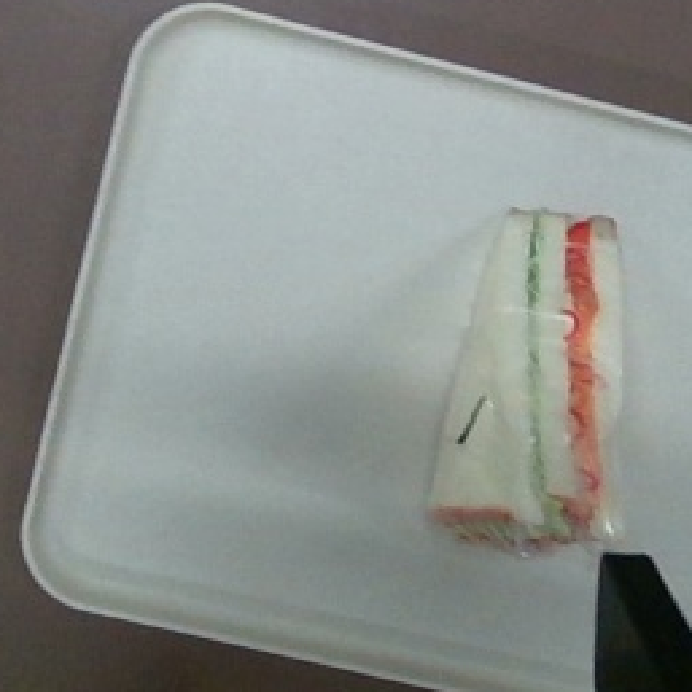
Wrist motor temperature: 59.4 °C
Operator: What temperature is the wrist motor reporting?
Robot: The wrist motor is reporting 59.4 °C.
Operator: How far does the camera sit from the sandwich @ column 531, row 378?
Robot: The sandwich @ column 531, row 378 appears at a camera distance of 40.3 centimeters.
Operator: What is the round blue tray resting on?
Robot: The tray is pale and rectangular, not round and blue; it's on a brownish surface.
Operator: Give the true size of the sandwich @ column 531, row 378 along its longest axis.
Robot: The estimate for the length of the sandwich @ column 531, row 378 is 13.7 centimeters.
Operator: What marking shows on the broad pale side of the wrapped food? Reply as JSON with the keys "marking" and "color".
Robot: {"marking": "short slanted line", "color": "black"}
Operator: Tell me the width of the sandwich @ column 531, row 378 in the real world.
Robot: The true width of the sandwich @ column 531, row 378 is 6.7 centimeters.
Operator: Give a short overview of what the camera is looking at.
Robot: A wrapped sandwich lies on a pale tray with rounded corners and a raised rim. The tray rests on a plain brownish surface. A black part, probably the gripper's finger, pokes in at the lower right.
